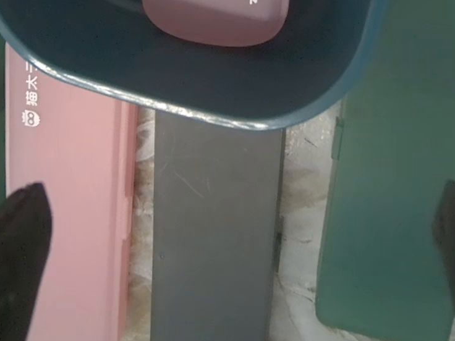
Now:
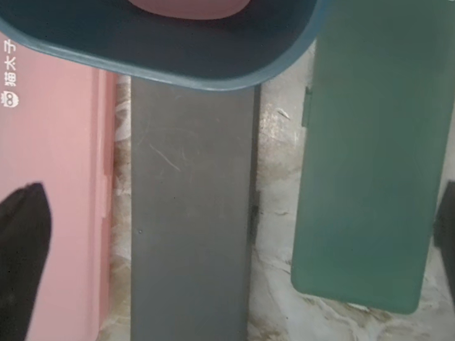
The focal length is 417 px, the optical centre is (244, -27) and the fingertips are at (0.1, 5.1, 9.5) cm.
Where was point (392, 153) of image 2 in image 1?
[427, 189]
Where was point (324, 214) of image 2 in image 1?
[352, 247]
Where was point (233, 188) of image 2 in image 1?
[258, 214]
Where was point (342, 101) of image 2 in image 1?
[377, 133]
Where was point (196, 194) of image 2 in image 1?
[220, 218]
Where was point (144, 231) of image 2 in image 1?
[166, 255]
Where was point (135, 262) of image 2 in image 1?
[156, 284]
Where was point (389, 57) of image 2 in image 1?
[427, 92]
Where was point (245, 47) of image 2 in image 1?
[276, 78]
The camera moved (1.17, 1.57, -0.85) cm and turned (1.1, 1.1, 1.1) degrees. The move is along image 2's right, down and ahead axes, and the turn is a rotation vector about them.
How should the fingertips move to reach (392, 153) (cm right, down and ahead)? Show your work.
Same point in image 1: (427, 189)
Lens distortion: small
With the camera's turn undone = (427, 189) rotated by (-1.1, -1.1, -1.1) degrees = (423, 194)
Parallax in y = 194 − 153 = 41 px
Pixels from centre = 194 − (-27) = 221 px
Depth = (focal length × move down − pixels from centre × move ahead) ÷ parallax = (417 × 1.57 − 221 × (-0.85)) ÷ 41 = (654.69 − (-187.85)) ÷ 41 = 842.54 ÷ 41 = 20.5 cm
Right of the camera ≈ 7.3 cm
Down from the camera ≈ 8.3 cm
Offset = (right, down, depth) − fingertips = (7.3, 8.3, 20.5) − (0.1, 5.1, 9.5) = (7.2, 3.2, 11.0) cm
If I closed now, would that point be between the fingertips? no
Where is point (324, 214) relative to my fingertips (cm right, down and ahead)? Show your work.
Same point in image 1: (352, 247)
Lens distortion: small
With the camera's turn undone = (352, 247) rotated by (-1.1, -1.1, -1.1) degrees = (350, 255)
Parallax in y = 255 − 214 = 41 px
Pixels from centre = 255 − (-27) = 282 px
Depth = (focal length × move down − pixels from centre × move ahead) ÷ parallax = (417 × 1.57 − 282 × (-0.85)) ÷ 41 = (654.69 − (-239.7)) ÷ 41 = 894.39 ÷ 41 = 21.8 cm
Right of the camera ≈ 4.2 cm
Down from the camera ≈ 11.8 cm
Offset = (right, down, depth) − fingertips = (4.2, 11.8, 21.8) − (0.1, 5.1, 9.5) = (4.1, 6.7, 12.3) cm
If I closed now, would that point be between the fingertips? no
